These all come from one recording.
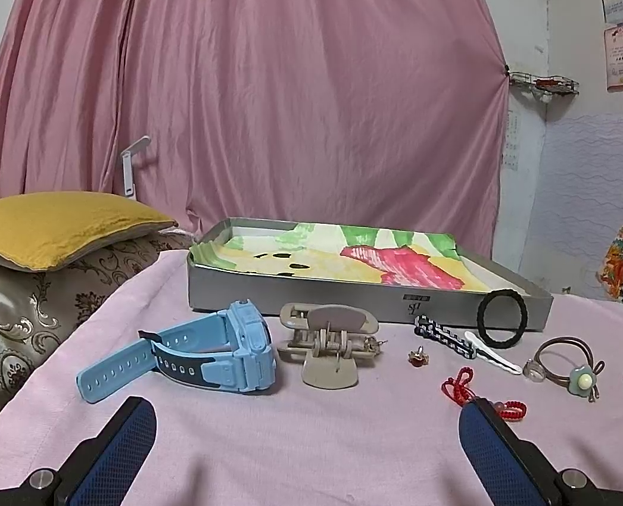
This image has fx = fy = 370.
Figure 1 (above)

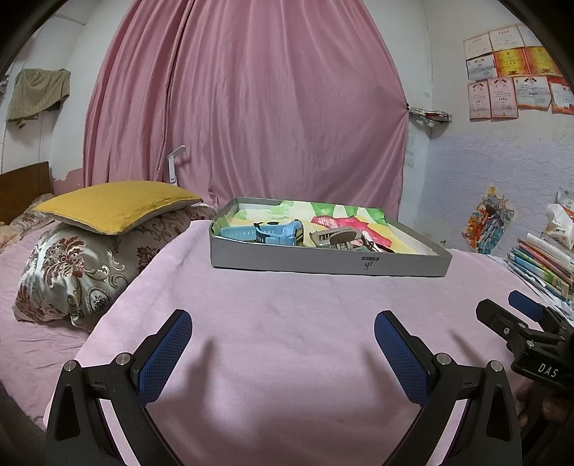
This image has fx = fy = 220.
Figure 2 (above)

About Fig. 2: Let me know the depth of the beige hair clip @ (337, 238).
0.248 m
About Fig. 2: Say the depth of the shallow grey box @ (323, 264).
0.243 m
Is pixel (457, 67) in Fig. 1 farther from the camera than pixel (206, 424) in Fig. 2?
yes
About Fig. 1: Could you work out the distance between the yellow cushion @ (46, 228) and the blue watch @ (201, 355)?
0.479 m
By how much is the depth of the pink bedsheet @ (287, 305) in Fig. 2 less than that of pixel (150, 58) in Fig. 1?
1.086 m
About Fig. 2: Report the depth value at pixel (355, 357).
0.140 m
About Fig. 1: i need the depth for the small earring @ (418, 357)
0.237 m
